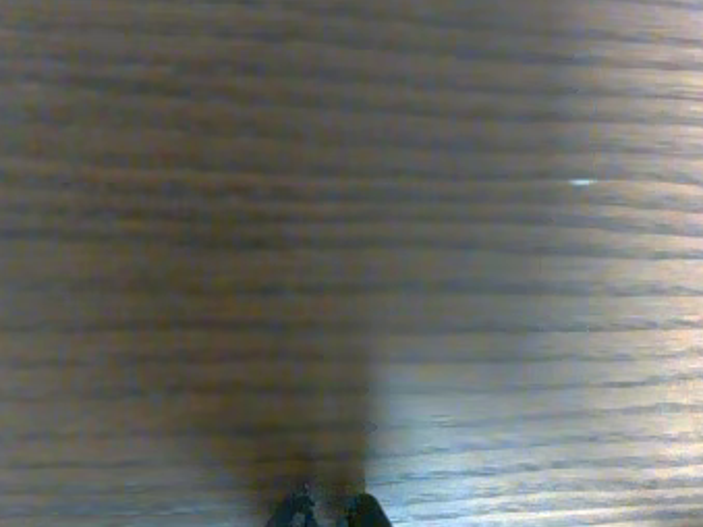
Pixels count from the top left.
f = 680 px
Q: So how far away from us is the spot at pixel 509,9 in this picture? Round it. Don't use digits.
A: Nine centimetres.
Q: Q: distance between the spot at pixel 509,9 and the spot at pixel 166,274? Round it. Don't use digits.
A: Five centimetres.
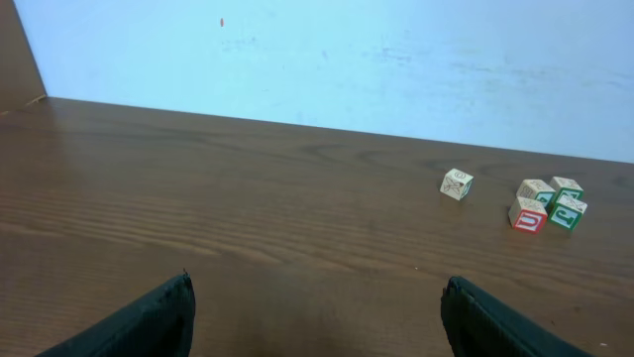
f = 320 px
Q: So how far away from us is the spot at pixel 480,231 in this picture? Round it. Don't use digits.
A: Thirty-nine centimetres.
Q: Q: distance between the spot at pixel 15,327 and the spot at pixel 466,317? Round it. Don't use digits.
A: Thirty-two centimetres.
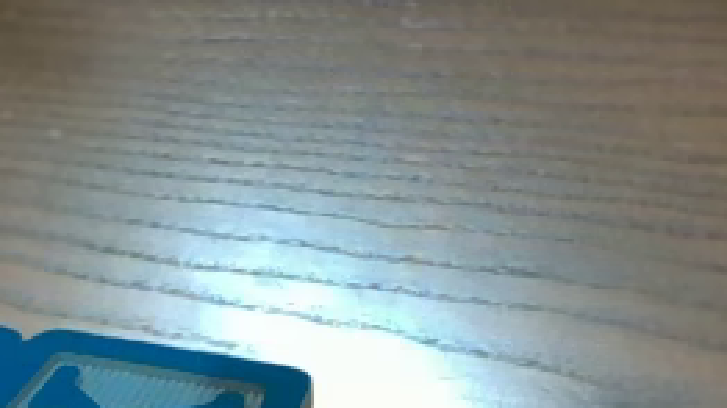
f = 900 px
Q: So how far away from us is the spot at pixel 20,181 in this picture? Round it. Don't use digits.
A: Twenty-four centimetres.
Q: Q: distance between the spot at pixel 403,320 and the spot at pixel 520,376? Round it. Don't use digits.
A: Three centimetres.
